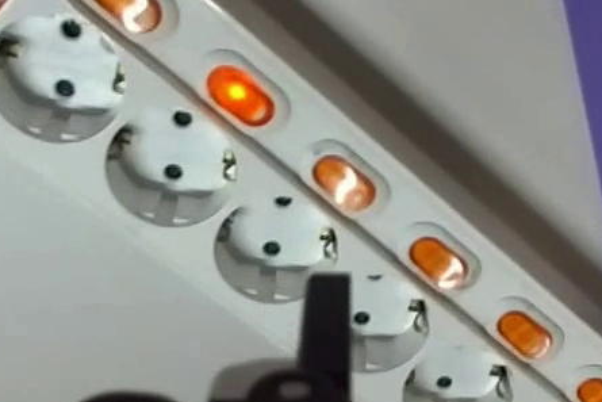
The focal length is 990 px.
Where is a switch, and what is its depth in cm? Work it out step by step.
Position in the image: (241, 94)
Opposite edges: (212, 69), (266, 123)
Apparent size = sqrt((266 - 212)**2 + (123 - 69)**2) = 76 px
Actual size ~ 2.2 cm
Distance from the camera = focal length * actual size / apparent size = 990 * 2.2 / 76 = 28.7 cm
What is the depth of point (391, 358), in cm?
34.3
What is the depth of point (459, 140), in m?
0.34
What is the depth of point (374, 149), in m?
0.30
